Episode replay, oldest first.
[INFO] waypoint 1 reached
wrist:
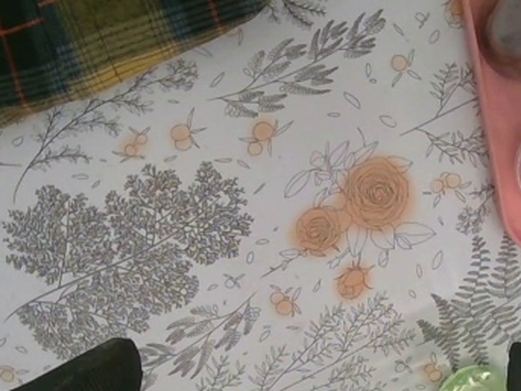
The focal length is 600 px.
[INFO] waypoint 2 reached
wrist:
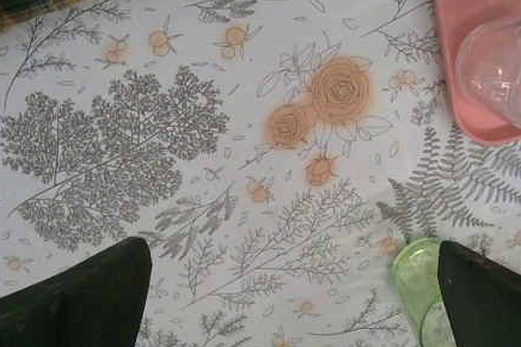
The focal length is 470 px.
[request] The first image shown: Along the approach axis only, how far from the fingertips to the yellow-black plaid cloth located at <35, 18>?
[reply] 21.4 centimetres.
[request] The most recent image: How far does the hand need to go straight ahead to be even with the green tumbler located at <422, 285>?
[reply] 6.6 centimetres.
